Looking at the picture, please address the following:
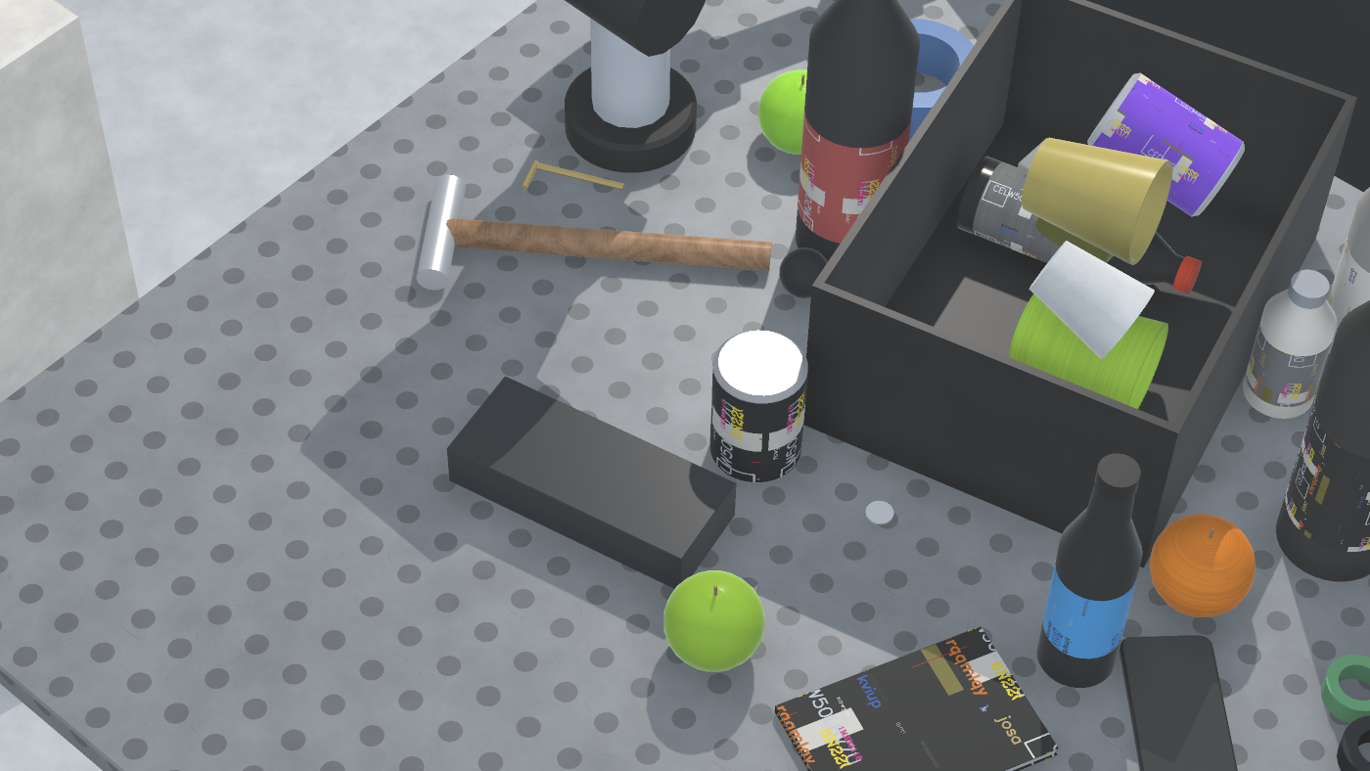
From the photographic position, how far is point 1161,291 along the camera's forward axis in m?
2.278

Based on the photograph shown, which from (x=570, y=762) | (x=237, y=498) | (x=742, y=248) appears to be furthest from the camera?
(x=742, y=248)

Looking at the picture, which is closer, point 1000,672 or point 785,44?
point 1000,672

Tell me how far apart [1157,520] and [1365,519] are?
15.5cm

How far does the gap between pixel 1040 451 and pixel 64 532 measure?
76.4cm

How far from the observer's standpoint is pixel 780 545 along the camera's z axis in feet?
6.908

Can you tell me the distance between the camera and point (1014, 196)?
225.8cm

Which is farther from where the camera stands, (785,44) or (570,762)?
(785,44)

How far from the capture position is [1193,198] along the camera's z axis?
2184 mm

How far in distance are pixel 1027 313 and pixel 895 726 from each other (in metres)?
0.375

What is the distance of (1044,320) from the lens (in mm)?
2156

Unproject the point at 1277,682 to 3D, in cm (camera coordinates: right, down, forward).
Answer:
(44.9, 22.5, 203.2)

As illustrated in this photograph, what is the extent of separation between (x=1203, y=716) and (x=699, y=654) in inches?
14.96

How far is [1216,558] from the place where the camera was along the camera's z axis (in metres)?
2.017

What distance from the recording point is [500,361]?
2220 millimetres

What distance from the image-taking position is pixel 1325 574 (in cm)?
208.8

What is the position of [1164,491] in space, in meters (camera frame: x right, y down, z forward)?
(0.364, 0.080, 2.030)
